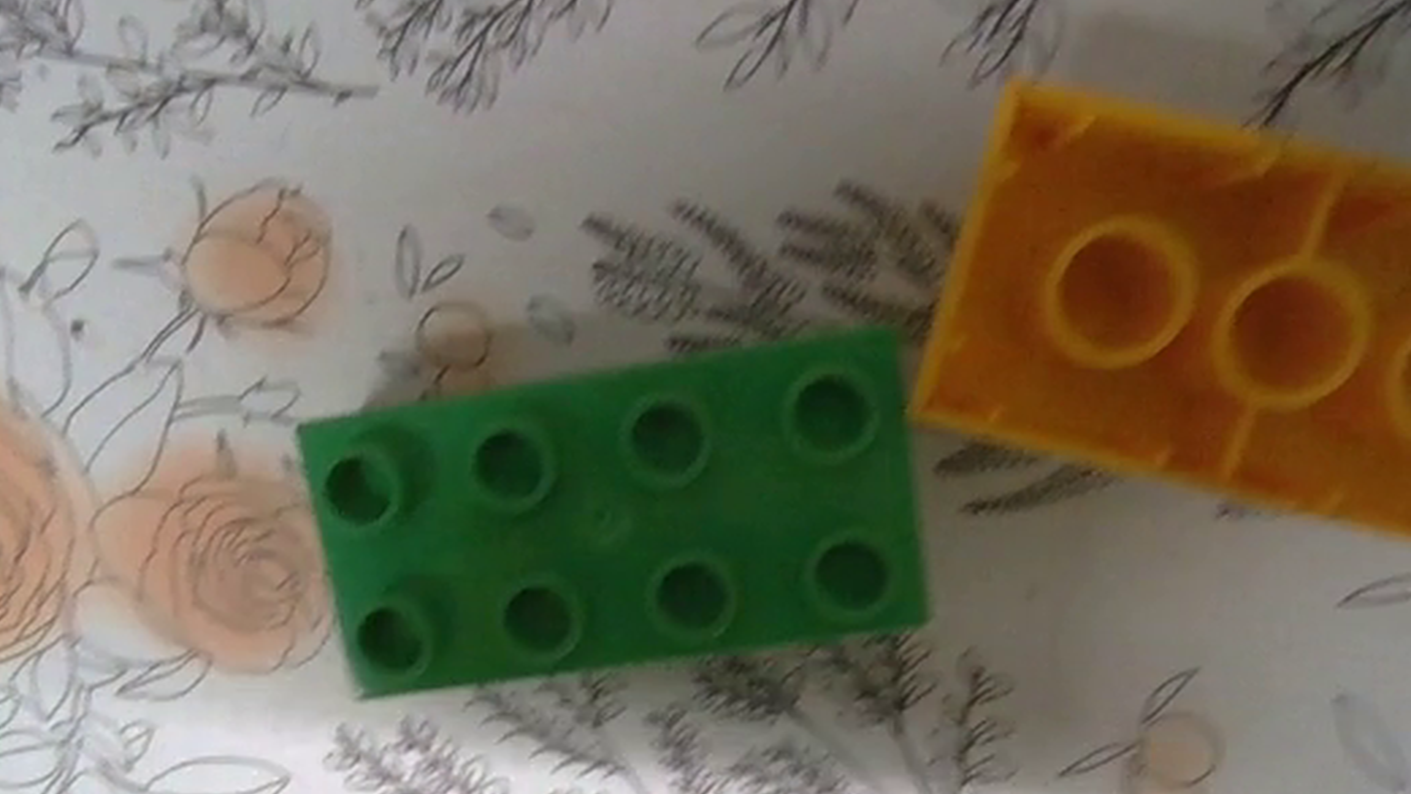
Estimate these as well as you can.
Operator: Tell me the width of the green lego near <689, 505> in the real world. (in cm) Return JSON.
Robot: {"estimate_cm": 3.0}
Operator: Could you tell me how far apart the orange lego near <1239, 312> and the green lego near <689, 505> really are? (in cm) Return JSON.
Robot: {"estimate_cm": 5.6}
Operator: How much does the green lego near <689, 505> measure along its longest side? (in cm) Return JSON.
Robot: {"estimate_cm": 6.2}
